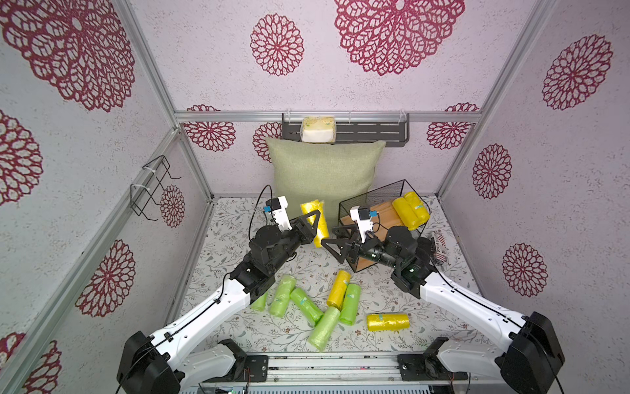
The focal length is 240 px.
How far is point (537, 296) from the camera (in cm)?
74.8
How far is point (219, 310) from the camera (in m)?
0.477
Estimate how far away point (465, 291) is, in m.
0.505
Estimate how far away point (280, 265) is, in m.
0.592
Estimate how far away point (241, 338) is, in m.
0.819
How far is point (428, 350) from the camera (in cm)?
69.7
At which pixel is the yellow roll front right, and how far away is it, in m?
(379, 322), 0.809 m
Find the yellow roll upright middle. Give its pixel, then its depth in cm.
(341, 279), 90.9 cm
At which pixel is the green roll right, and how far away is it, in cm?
(351, 297), 86.3 cm
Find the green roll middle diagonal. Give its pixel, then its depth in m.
(303, 302), 0.844 m
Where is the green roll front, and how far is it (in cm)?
(322, 333), 79.5 cm
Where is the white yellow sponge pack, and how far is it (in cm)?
(314, 129), 92.1 cm
